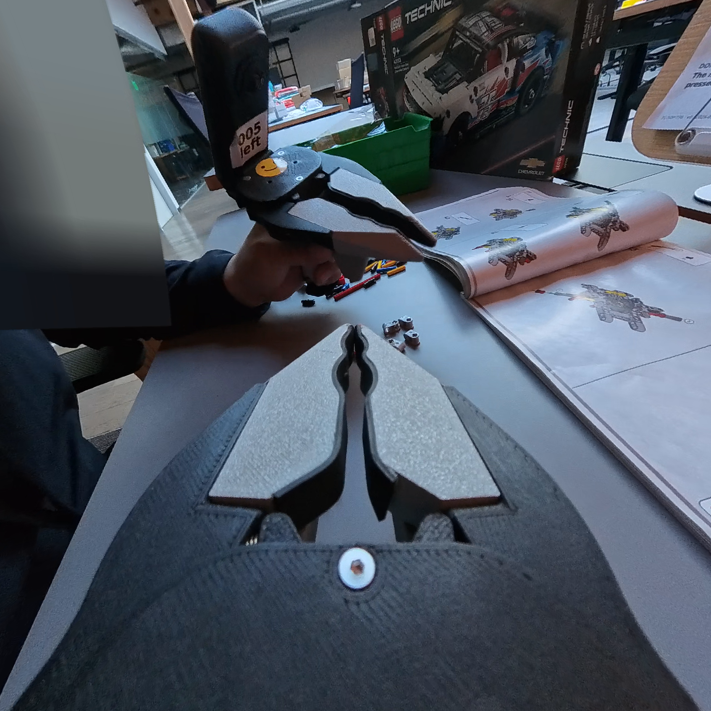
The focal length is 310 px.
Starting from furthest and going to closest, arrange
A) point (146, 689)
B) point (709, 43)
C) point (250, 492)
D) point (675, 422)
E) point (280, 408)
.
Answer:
point (709, 43), point (675, 422), point (280, 408), point (250, 492), point (146, 689)

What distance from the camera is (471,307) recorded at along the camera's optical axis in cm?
28.2

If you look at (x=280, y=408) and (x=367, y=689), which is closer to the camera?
(x=367, y=689)

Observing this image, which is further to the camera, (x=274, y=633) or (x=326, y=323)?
(x=326, y=323)

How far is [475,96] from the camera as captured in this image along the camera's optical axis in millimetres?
507

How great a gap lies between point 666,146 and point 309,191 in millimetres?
349

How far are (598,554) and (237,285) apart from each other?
323mm

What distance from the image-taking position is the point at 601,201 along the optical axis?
30.0 cm

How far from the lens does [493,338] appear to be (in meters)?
0.248

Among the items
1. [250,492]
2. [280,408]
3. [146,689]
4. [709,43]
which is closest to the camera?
[146,689]

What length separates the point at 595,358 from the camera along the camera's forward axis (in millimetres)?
207

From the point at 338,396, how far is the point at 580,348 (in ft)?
0.670

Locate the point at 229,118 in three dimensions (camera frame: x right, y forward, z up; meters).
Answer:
(-0.084, 0.204, 0.157)

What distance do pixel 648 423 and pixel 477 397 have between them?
8.8 centimetres

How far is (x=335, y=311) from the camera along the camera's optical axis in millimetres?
332

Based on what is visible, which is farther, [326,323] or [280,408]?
[326,323]

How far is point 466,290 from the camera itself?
0.931 feet

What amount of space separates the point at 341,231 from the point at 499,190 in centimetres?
40.0

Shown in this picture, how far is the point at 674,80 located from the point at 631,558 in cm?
42.4

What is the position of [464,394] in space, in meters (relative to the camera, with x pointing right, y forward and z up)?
(0.077, 0.215, -0.027)

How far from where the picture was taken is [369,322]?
0.304m

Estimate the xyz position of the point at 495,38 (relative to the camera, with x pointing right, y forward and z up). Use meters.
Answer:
(0.199, 0.440, 0.454)

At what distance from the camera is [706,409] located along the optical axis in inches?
6.56
